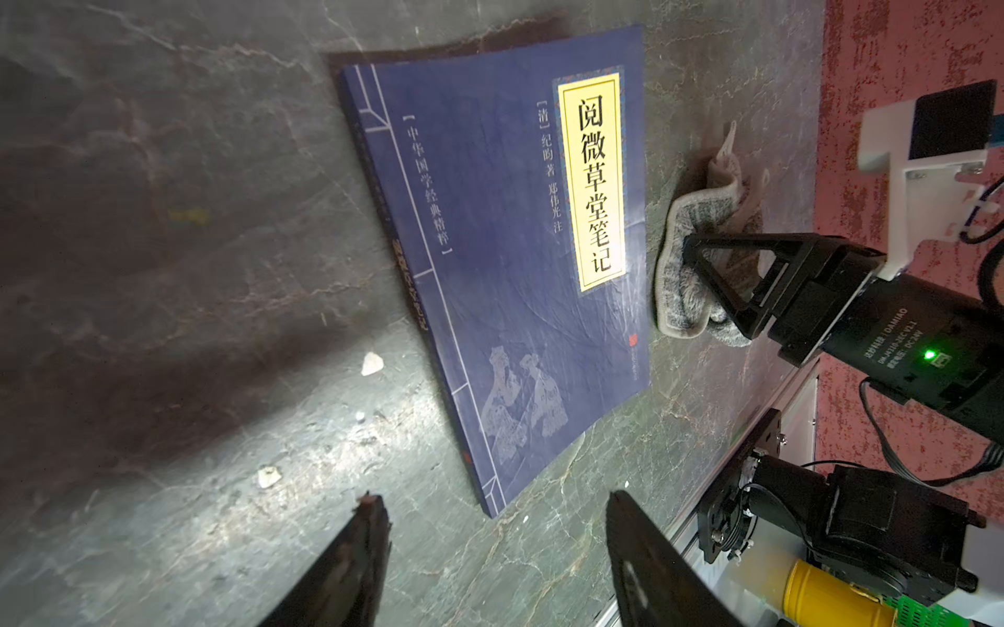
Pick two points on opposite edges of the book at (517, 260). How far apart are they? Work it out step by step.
True span ≈ 18.5 cm
Endpoints: (489, 53), (545, 466)
Span in the image = √((545 − 489)² + (466 − 53)²) = 417 px
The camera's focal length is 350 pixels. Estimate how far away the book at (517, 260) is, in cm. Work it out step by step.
Distance from the camera = focal length × true span ÷ span in the image = 350 × 18.5 ÷ 417 = 15.5 cm
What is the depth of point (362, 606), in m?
0.080
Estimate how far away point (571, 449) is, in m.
0.221
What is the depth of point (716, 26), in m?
0.272
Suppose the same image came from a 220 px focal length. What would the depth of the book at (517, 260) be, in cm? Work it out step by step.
Distance from the camera = focal length × true span ÷ span in the image = 220 × 18.5 ÷ 417 = 9.8 cm
